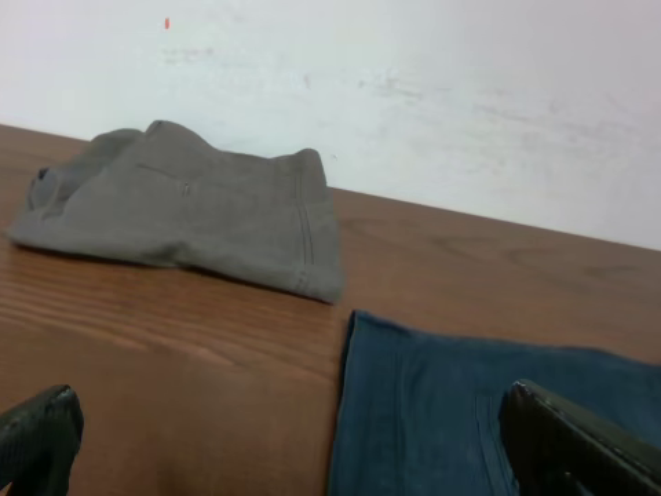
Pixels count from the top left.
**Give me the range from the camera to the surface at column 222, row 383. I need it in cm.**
about 29.9 centimeters

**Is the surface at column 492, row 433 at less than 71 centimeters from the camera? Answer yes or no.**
yes

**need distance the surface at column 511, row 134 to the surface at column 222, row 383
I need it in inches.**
about 18.4 inches

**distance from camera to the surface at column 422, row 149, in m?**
about 0.582 meters

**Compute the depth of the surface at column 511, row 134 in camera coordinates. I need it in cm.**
about 57.3 centimeters

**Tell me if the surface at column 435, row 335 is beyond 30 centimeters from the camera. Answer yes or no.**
yes

